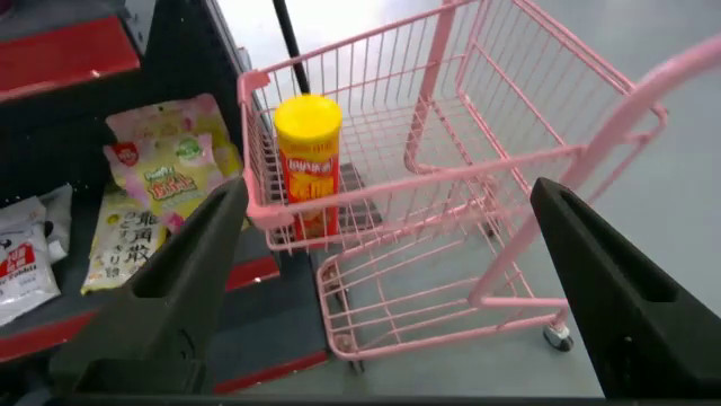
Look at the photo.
[request] How far is the spot at (210,65) from where the picture was taken? Round it. Spell it out.
[reply] Sixty-five centimetres.
[request] How far is the spot at (555,347) from where the picture was taken? Round it. Spell it out.
[reply] One hundred centimetres.
[request] How far is the spot at (434,369) from where the picture was taken? Round it. Spell it out.
[reply] Ninety-nine centimetres.
[request] How far is the spot at (255,231) from where the picture was taken? Round it. Spell it out.
[reply] Sixty-six centimetres.
[request] How far is the spot at (28,19) from where the picture was taken? Round it. Spell it out.
[reply] Thirty centimetres.
[request] How far is the spot at (150,215) from where the picture was taken? Round it. Spell it out.
[reply] Sixty-eight centimetres.
[request] Calculate the distance from the spot at (255,231) to the spot at (150,215). Round it. Spell it out.
[reply] Twenty-one centimetres.
